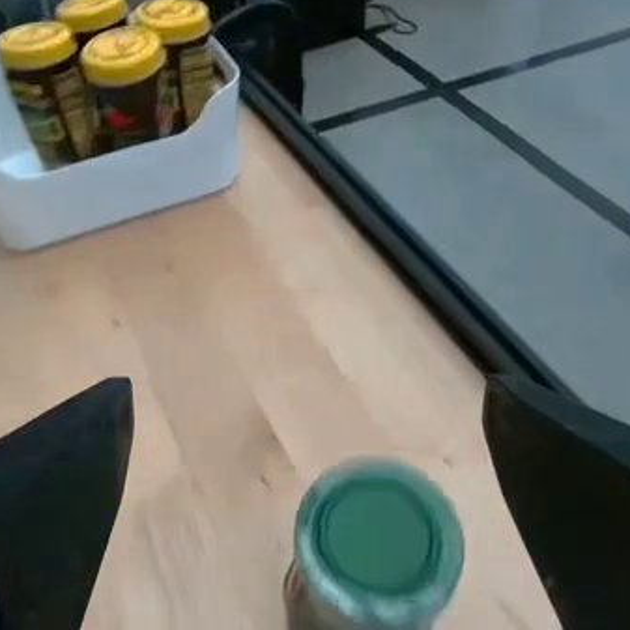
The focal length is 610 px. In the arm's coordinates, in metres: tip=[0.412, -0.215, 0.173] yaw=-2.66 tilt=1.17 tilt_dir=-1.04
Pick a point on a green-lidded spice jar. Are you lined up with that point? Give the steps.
Green-lidded spice jar: pixel (380, 537)
Spot straight below the gripper: (319, 559)
Offset right in the image ≈ 0.016 m
Offset up in the image ≈ 0.005 m
Image right, in the arm's axes = (cos(yaw), sin(yaw)) = (cos(-2.66), sin(-2.66)) = (-0.886, -0.463)
Image up, in the arm's axes = (-sin(yaw), cos(yaw)) = (0.463, -0.886)
Move = offset right · image right + offset up · image up = 0.016 · (-0.886, -0.463) + 0.005 · (0.463, -0.886) = (-0.012, -0.012) m
New position = tip + move = (0.412, -0.215) + (-0.012, -0.012) = (0.400, -0.227) m
Distance to move = √((-0.012)² + (-0.012)²) = 0.017 m
Lined up (within 0.02 m)? 0.017 < 0.02, so yes
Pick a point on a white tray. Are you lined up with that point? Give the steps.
White tray: pixel (43, 206)
Spot straight below the gripper: (319, 559)
Offset right in the image ≈ -0.159 m
Offset up in the image ≈ 0.255 m
Image right, in the arm's axes = (cos(yaw), sin(yaw)) = (cos(-2.66), sin(-2.66)) = (-0.886, -0.463)
Image up, in the arm's axes = (-sin(yaw), cos(yaw)) = (0.463, -0.886)
Move = offset right · image right + offset up · image up = -0.159 · (-0.886, -0.463) + 0.255 · (0.463, -0.886) = (0.259, -0.152) m
New position = tip + move = (0.412, -0.215) + (0.259, -0.152) = (0.671, -0.367) m
Distance to move = √(0.259² + (-0.152)²) = 0.300 m
Lined up (within 0.02 m)? 0.300 ≥ 0.02, so no
